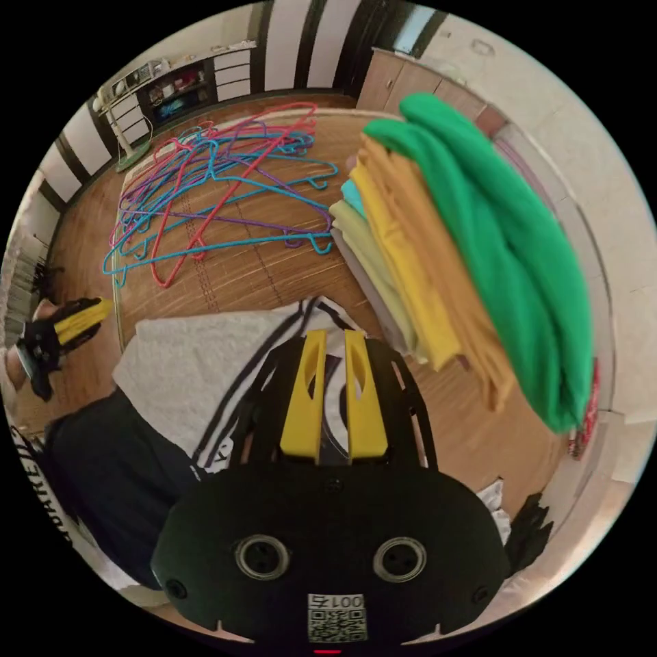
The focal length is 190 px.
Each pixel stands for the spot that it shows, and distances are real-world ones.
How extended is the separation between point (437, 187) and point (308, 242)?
22.3 centimetres

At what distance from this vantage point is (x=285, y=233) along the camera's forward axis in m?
0.273

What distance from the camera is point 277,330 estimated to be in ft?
0.789

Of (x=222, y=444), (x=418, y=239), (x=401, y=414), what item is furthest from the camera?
(x=222, y=444)

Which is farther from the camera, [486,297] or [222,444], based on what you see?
[222,444]

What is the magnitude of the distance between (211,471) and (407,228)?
37.8 cm

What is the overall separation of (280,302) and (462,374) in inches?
13.93

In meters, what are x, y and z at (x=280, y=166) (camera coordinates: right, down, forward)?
(-0.103, -0.345, 0.295)

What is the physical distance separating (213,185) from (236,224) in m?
0.133

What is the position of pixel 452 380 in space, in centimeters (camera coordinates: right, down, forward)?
(22.6, 8.3, 31.1)

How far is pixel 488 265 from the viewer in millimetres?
92

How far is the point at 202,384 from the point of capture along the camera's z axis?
215 mm

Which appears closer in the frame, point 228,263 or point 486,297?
point 486,297

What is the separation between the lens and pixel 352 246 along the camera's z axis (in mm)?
257

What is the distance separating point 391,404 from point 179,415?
0.277 meters

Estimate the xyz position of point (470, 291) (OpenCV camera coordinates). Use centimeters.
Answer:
(10.4, -3.3, 11.8)

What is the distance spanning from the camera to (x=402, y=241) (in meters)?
0.159

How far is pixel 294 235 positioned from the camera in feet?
0.879

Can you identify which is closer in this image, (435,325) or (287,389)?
(287,389)

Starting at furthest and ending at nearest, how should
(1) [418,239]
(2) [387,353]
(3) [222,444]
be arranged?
(3) [222,444] → (1) [418,239] → (2) [387,353]

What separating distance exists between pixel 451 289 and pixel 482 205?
0.223 feet

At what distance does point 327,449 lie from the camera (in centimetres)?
24.4

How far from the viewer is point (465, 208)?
0.292 feet
